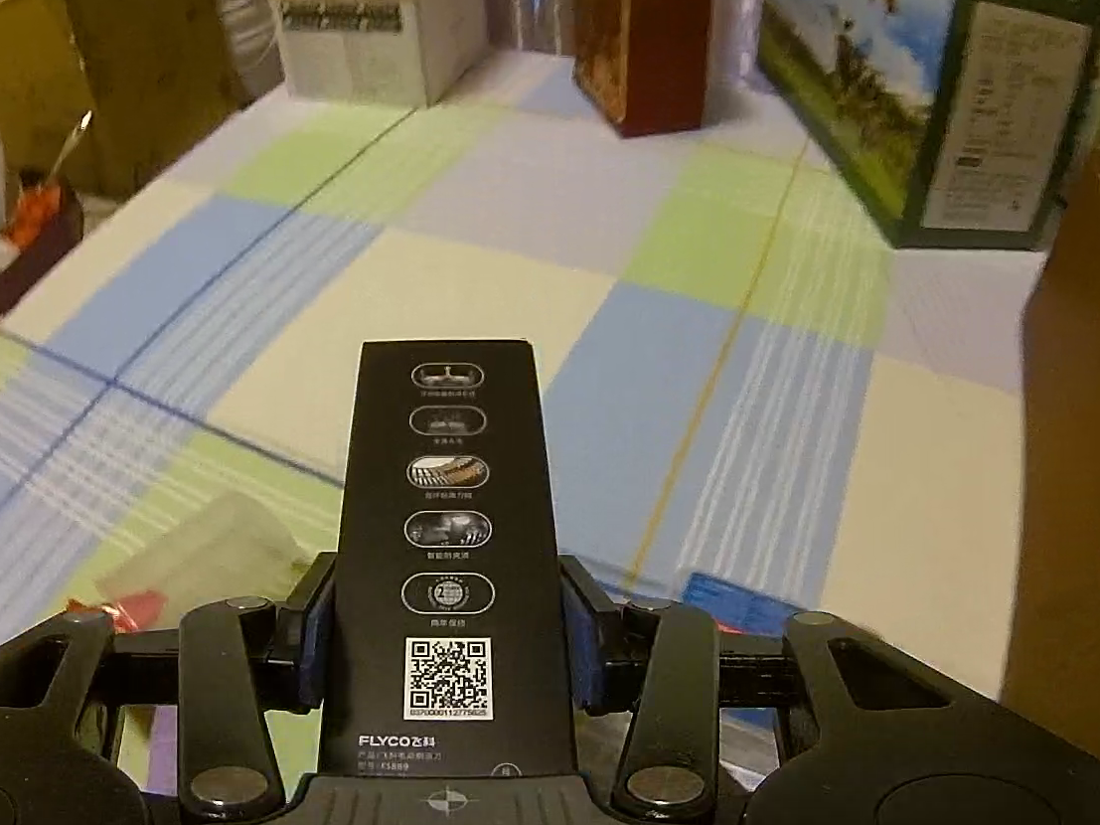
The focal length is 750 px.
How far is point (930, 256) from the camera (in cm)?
38.0
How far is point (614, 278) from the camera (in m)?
0.391
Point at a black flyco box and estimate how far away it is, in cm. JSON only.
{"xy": [445, 581], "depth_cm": 11.9}
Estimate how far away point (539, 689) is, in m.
0.104
